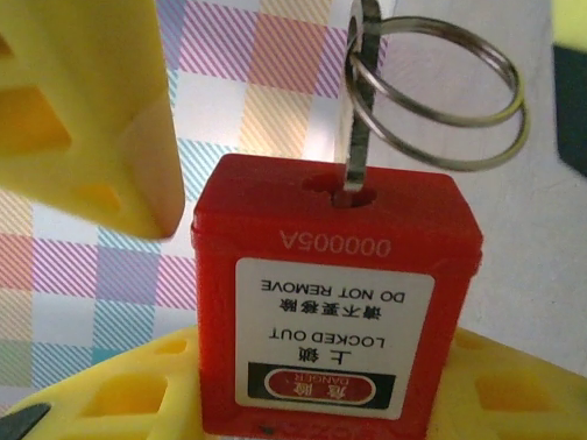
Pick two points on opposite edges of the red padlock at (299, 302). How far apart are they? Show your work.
Physical span ≈ 3.7 cm
Opposite edges: (199, 293), (457, 318)
Span in the image = √((457 − 199)² + (318 − 293)²) = 259 px
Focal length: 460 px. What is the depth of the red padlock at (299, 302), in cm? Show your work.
Distance from the camera = focal length × physical span ÷ span in the image = 460 × 3.7 ÷ 259 = 6.6 cm
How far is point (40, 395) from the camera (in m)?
0.065
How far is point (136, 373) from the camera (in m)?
0.071
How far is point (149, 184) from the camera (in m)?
0.066
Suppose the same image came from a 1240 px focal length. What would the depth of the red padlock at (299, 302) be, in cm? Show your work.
Distance from the camera = focal length × physical span ÷ span in the image = 1240 × 3.7 ÷ 259 = 17.7 cm
